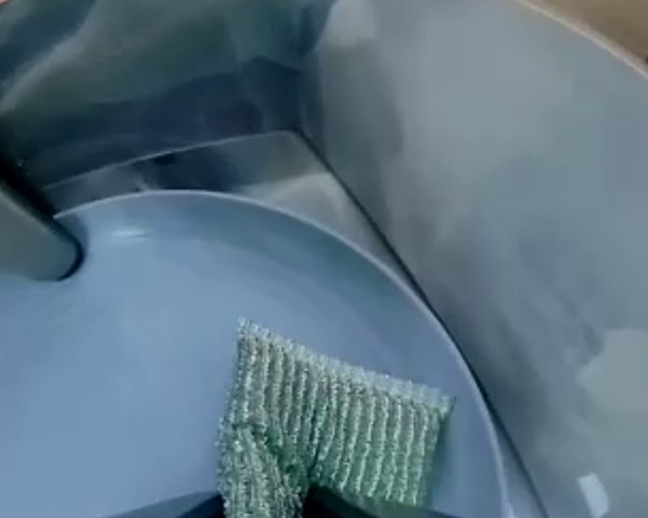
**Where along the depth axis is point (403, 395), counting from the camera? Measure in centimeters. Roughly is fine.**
about 11cm

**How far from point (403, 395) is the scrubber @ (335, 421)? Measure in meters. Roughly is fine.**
about 0.03m

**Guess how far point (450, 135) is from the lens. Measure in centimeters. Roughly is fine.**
about 12cm

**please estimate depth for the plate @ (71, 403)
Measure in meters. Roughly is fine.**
about 0.10m

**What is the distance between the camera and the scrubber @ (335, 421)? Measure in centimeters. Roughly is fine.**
about 11cm

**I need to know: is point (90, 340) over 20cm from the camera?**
no

